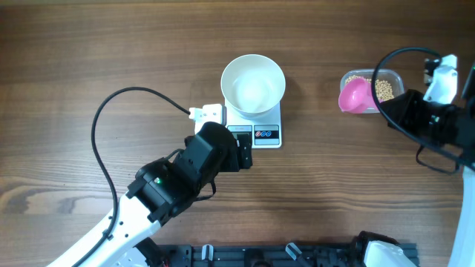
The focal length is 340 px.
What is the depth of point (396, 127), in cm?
53.1
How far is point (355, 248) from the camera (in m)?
0.70
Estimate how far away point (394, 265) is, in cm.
56.5
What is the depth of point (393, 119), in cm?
53.8
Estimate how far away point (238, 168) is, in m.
0.63
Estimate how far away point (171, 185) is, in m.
0.49
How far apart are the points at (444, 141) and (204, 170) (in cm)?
36.8
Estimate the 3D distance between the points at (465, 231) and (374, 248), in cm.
27.1
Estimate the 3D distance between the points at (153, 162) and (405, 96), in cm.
40.6
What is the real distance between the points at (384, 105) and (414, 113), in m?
0.09
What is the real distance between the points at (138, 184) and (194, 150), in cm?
9.3
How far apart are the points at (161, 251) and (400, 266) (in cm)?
45.5
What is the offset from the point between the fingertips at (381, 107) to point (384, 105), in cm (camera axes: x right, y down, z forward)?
-0.1, -0.2, -1.4
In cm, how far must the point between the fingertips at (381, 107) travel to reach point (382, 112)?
1.9
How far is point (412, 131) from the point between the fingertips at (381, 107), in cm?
10.3
